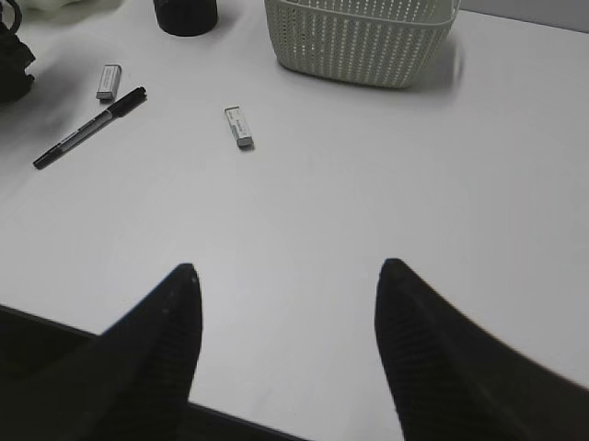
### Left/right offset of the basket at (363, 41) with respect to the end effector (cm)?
8.1 centimetres right.

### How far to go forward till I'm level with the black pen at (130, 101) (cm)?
38.6 centimetres.

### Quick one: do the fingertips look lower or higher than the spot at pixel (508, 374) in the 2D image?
Higher.

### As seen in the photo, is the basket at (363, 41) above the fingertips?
Yes.

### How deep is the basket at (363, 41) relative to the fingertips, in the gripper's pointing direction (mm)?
394 millimetres.

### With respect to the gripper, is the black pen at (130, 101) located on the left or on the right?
Left.

